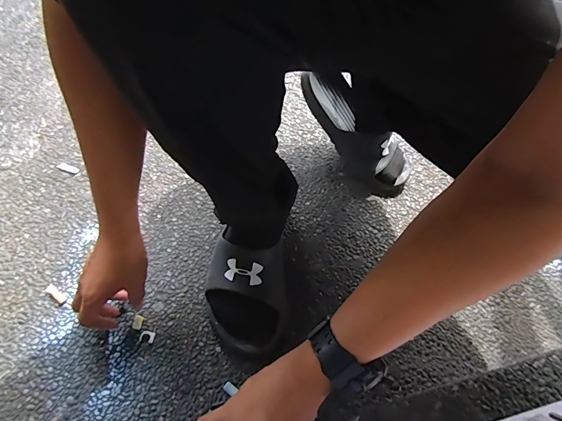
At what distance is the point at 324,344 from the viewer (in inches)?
12.58

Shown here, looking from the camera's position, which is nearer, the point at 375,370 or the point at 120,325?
the point at 375,370

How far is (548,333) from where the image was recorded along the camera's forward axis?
57.4 cm

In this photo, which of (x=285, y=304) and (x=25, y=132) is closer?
(x=285, y=304)

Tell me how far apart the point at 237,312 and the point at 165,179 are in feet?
0.964

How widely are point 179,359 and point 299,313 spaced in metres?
0.180

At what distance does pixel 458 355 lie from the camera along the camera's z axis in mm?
546

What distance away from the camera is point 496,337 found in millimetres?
567

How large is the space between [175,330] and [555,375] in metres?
0.492

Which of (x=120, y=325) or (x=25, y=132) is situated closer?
(x=120, y=325)

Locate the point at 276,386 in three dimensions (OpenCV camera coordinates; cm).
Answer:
(-0.3, 15.2, 32.5)

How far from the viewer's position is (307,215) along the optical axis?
2.165ft

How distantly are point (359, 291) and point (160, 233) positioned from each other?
401mm

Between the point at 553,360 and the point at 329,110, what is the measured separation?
50.3cm

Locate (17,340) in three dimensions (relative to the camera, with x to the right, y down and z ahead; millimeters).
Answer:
(-361, 178, 517)

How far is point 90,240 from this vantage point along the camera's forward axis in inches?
23.95

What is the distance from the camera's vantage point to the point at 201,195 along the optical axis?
67.3cm

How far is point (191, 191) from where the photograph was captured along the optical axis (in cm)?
67.7

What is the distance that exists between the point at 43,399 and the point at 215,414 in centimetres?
29.2

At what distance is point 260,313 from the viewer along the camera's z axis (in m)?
0.539

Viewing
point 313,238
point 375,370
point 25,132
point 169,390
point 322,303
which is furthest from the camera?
point 25,132

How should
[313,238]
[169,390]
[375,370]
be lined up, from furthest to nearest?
1. [313,238]
2. [169,390]
3. [375,370]

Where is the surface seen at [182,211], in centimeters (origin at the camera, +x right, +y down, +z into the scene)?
(-17.0, 0.1, 65.3)
